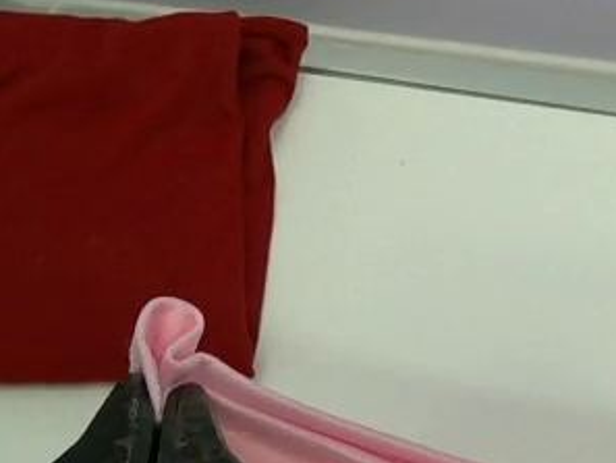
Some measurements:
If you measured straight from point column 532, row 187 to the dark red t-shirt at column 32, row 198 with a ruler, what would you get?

10.2 inches

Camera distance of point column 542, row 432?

14.7 inches

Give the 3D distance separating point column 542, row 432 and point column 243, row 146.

8.2 inches

